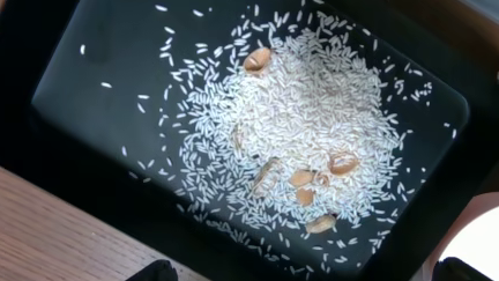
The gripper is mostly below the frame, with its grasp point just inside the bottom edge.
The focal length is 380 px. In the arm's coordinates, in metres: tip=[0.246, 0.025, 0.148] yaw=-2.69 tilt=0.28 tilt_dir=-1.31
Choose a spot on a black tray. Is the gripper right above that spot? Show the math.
Black tray: at (50, 124)
Where the gripper would land: (289, 155)
Offset right in the image: about -0.155 m
Offset up in the image: about 0.018 m
Image right, in the arm's axes = (cos(yaw), sin(yaw)) = (cos(-2.69), sin(-2.69)) = (-0.900, -0.436)
Image up, in the arm's axes = (-sin(yaw), cos(yaw)) = (0.436, -0.900)
Move = offset right * image right + offset up * image up = -0.155 * (-0.900, -0.436) + 0.018 * (0.436, -0.900) = (0.147, 0.051) m
Goal = tip + move = (0.246, 0.025) + (0.147, 0.051) = (0.393, 0.076) m
Length of the move = sqrt(0.147^2 + 0.051^2) = 0.156 m
Lined up (within 0.02 m)? 0.156 >= 0.02, so no
